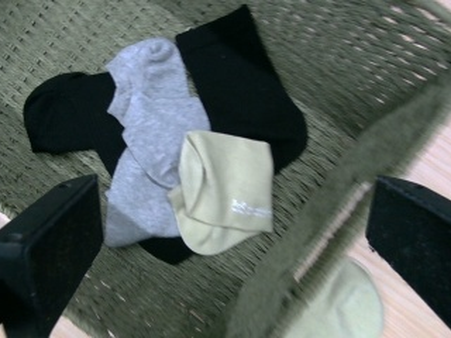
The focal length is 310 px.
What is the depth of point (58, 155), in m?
0.287
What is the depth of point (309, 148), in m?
0.276
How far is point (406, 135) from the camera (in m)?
0.178
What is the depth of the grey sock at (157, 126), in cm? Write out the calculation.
True span ≈ 17.4 cm
Edges: (157, 37), (157, 235)
Span in pixels = 235 - 37 = 198 px
Depth = focal length · true span / span in pixels = 310 · 17.4 / 198 = 27.2 cm
